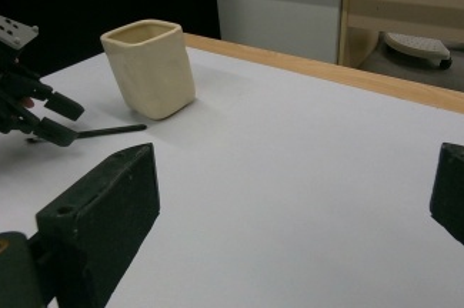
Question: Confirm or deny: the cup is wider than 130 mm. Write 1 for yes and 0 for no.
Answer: 0

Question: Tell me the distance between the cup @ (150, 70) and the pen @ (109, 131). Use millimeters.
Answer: About 101 mm

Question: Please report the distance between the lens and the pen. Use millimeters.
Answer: About 397 mm

